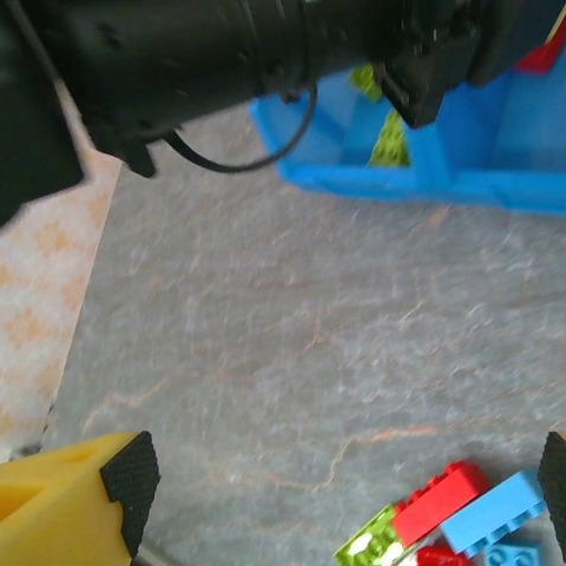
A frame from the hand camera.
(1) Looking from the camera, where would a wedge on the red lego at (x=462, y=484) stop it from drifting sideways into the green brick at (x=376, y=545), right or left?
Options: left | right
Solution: left
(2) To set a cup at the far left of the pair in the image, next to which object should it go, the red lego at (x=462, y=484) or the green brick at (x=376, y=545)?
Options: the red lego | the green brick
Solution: the green brick
